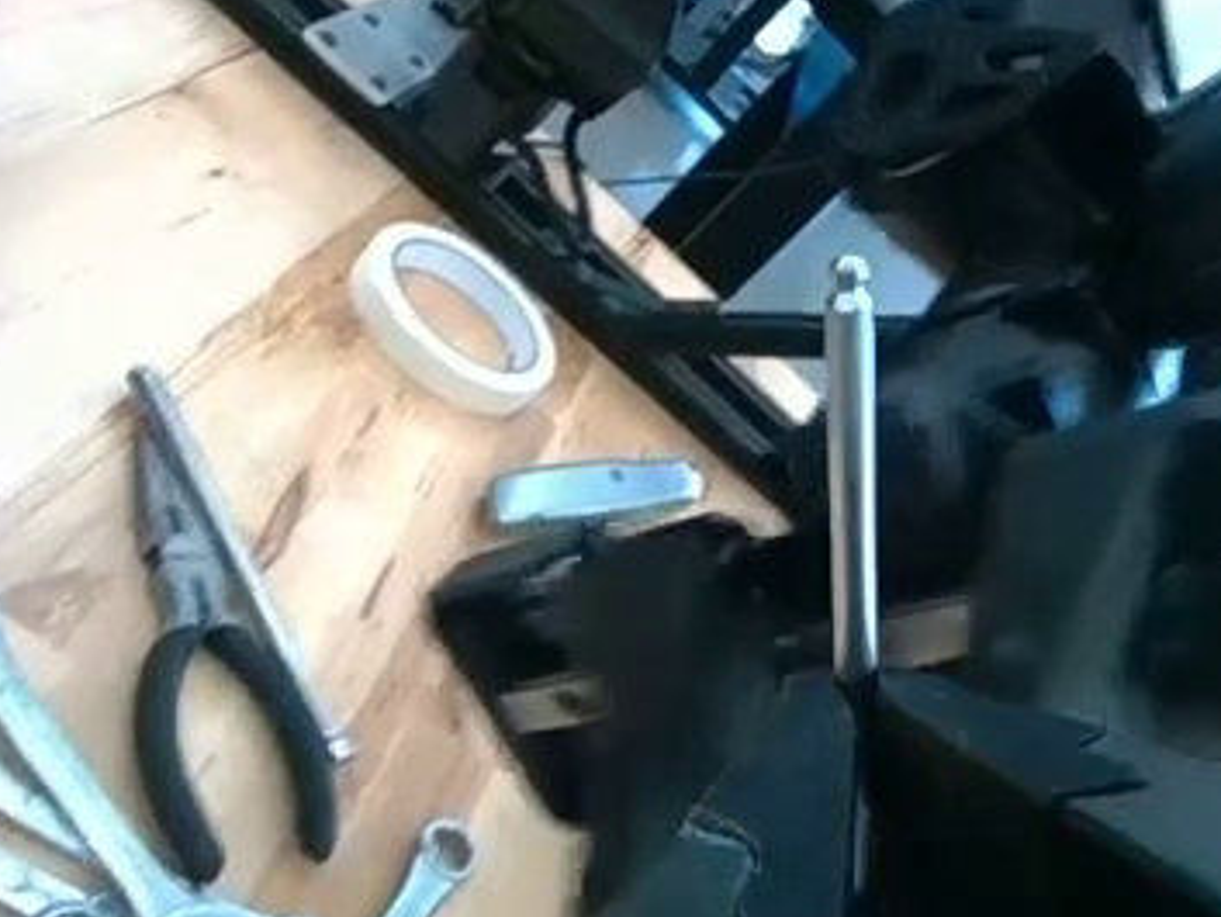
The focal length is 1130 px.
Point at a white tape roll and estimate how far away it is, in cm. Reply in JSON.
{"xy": [413, 247], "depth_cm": 52.8}
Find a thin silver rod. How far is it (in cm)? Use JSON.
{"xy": [150, 389], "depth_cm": 37.7}
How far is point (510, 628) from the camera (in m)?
0.194
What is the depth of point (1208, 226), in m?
0.204
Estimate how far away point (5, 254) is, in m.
0.371
